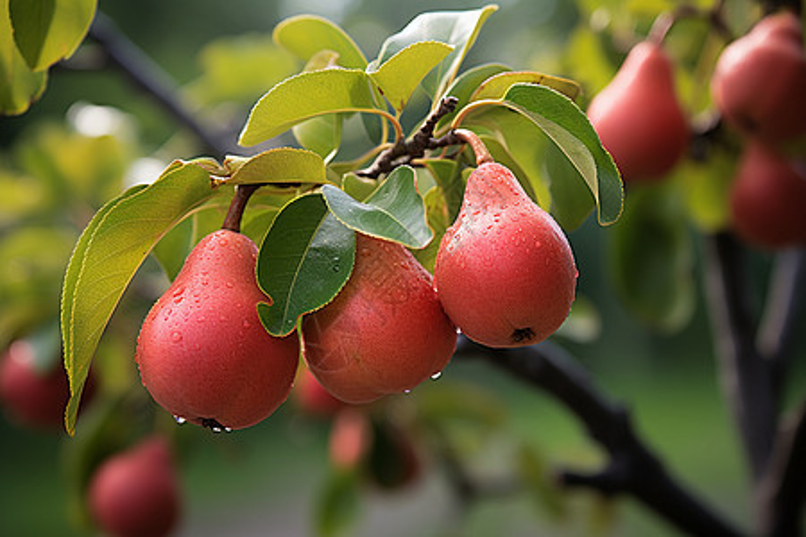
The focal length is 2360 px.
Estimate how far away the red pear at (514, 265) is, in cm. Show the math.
Edge pixels: (493, 161), (493, 348)
Actual span ≈ 6.4 cm
Apparent span = 348 − 161 = 187 px
Depth = focal length × actual span / apparent span = 2360 × 6.4 / 187 = 80.8 cm
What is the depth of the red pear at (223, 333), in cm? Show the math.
Edge pixels: (218, 230), (218, 431)
Actual span ≈ 6.9 cm
Apparent span = 431 − 230 = 201 px
Depth = focal length × actual span / apparent span = 2360 × 6.9 / 201 = 81.0 cm
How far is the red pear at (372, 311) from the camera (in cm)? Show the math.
Edge pixels: (365, 235), (365, 403)
Actual span ≈ 5.8 cm
Apparent span = 403 − 235 = 168 px
Depth = focal length × actual span / apparent span = 2360 × 5.8 / 168 = 81.5 cm
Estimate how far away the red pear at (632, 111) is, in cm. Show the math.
Edge pixels: (618, 70), (671, 169)
Actual span ≈ 5.1 cm
Apparent span = √((671 − 618)² + (169 − 70)²) = 112 px
Depth = focal length × actual span / apparent span = 2360 × 5.1 / 112 = 107.5 cm
